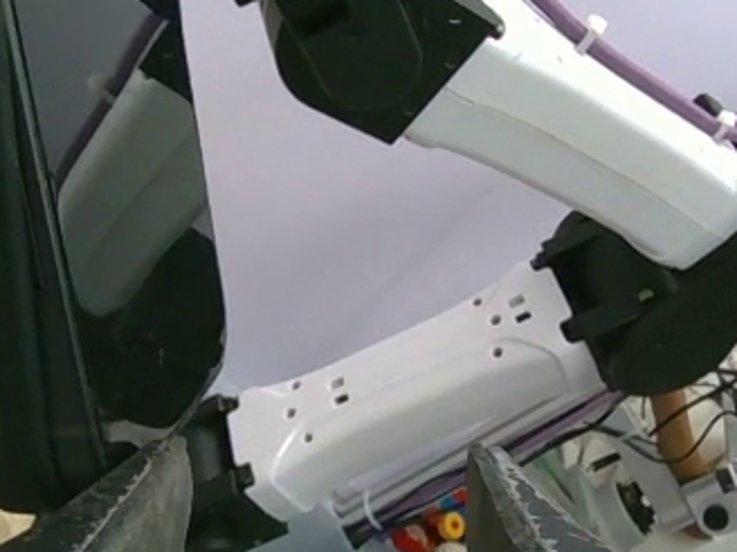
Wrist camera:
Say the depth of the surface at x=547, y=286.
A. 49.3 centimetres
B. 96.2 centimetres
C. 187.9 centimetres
A

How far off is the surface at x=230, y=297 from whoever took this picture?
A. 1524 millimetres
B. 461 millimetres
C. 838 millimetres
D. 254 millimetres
C

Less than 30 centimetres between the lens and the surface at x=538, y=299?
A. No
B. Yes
A

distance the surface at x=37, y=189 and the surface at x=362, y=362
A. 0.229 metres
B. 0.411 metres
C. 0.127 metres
B

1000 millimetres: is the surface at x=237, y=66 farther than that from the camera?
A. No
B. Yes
A

